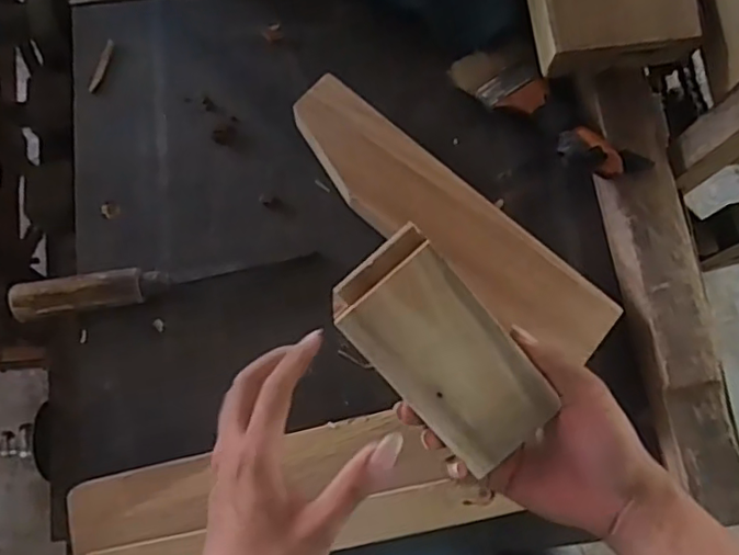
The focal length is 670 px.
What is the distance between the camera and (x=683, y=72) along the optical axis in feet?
2.304

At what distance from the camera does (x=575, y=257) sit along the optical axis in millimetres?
611

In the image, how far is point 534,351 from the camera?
391mm

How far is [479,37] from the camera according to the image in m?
0.648

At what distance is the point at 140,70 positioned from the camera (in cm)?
65.3

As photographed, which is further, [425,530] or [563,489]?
[425,530]

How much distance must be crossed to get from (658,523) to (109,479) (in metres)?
0.410

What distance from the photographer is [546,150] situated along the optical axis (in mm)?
606

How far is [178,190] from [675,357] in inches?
17.92

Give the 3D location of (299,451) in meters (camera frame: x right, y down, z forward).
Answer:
(-0.056, 0.139, 0.536)

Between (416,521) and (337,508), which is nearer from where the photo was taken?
(337,508)

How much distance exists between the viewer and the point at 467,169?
636 mm

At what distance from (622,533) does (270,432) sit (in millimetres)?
214

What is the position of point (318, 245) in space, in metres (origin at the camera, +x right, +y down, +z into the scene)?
(-0.046, -0.029, 0.600)

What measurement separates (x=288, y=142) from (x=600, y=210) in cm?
29.6

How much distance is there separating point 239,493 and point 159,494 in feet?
0.711

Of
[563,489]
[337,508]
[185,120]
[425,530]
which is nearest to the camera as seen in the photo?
[337,508]

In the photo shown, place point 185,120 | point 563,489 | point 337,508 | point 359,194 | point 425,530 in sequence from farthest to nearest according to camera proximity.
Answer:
point 185,120 > point 359,194 > point 425,530 > point 563,489 > point 337,508

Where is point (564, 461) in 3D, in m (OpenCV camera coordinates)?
(0.116, 0.109, 0.397)

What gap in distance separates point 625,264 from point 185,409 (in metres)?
0.396

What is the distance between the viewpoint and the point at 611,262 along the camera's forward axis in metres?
0.604

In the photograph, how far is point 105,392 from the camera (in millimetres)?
572

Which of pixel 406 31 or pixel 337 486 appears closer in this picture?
pixel 337 486
